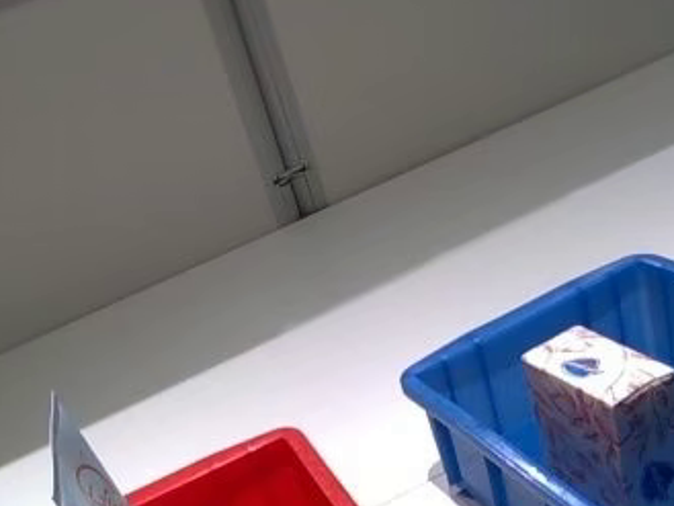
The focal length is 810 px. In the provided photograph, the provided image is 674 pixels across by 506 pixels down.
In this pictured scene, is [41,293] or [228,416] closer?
[228,416]

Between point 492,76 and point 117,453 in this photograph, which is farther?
point 492,76

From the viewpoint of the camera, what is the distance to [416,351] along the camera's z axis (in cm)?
63.4

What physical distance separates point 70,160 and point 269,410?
0.393 meters

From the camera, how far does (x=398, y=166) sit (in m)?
1.014

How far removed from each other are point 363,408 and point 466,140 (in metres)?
0.547

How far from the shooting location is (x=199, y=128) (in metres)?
0.893

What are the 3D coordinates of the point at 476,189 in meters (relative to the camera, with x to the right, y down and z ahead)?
(0.147, -0.067, 0.900)

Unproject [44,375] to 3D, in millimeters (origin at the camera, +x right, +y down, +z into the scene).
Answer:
(-292, 123, 772)

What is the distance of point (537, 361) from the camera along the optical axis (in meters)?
0.390

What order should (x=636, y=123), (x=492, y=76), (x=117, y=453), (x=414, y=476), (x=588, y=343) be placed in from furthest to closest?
(x=492, y=76), (x=636, y=123), (x=117, y=453), (x=414, y=476), (x=588, y=343)

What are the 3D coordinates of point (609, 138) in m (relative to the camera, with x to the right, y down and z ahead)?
(0.291, -0.123, 0.923)

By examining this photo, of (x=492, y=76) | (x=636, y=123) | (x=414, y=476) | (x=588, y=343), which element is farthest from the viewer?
(x=492, y=76)

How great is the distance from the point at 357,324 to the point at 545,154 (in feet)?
1.179

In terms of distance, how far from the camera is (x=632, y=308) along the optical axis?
1.711ft

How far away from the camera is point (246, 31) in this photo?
35.16 inches

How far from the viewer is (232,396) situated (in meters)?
0.644

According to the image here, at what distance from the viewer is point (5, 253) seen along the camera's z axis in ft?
2.735

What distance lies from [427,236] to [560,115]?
1.040 feet

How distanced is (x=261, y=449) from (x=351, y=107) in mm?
600

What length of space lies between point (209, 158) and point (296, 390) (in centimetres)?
37.0

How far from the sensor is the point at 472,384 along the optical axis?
48.5 centimetres

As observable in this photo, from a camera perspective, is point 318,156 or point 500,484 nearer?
point 500,484
